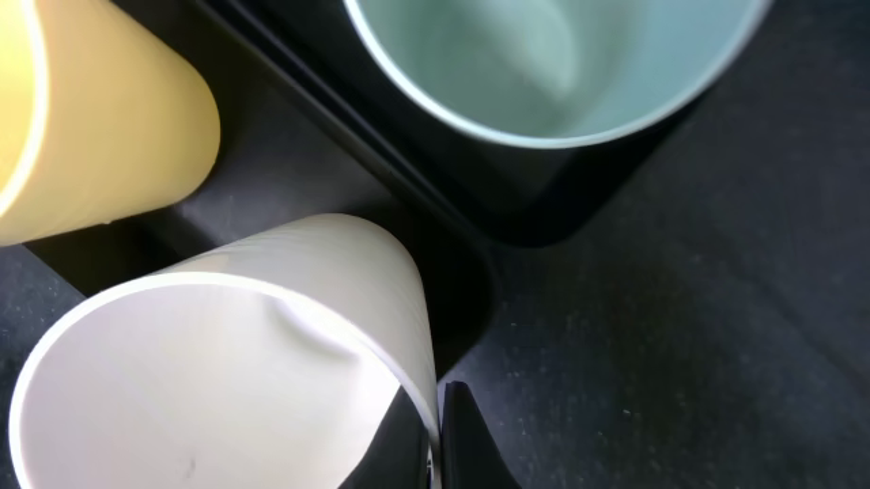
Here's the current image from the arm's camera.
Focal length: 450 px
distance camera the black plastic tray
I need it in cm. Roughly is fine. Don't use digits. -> Sixteen centimetres
